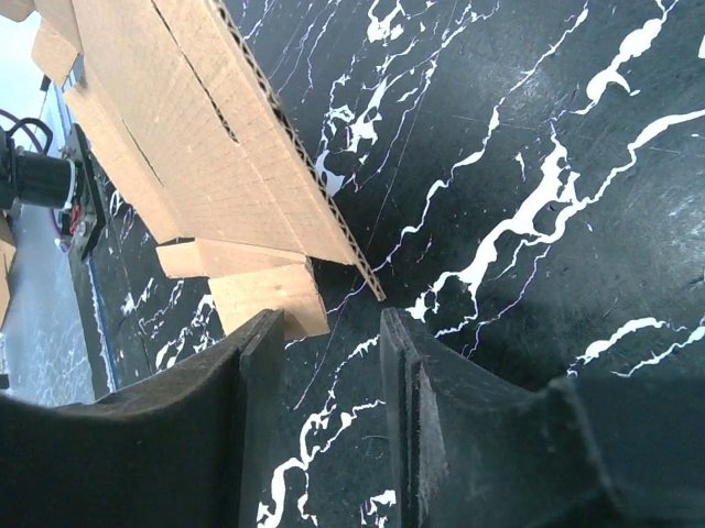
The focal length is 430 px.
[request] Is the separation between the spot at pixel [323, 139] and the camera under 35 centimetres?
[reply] yes
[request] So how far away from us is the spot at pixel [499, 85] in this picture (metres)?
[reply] Roughly 0.174 metres.
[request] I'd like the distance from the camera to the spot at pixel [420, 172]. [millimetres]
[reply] It's roughly 197 millimetres from the lens.
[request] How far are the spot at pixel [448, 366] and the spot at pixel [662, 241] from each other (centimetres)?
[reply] The distance is about 9.1 centimetres.
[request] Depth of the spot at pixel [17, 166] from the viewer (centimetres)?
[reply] 47.7 centimetres.
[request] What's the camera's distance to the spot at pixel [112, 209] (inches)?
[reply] Close to 18.2 inches.
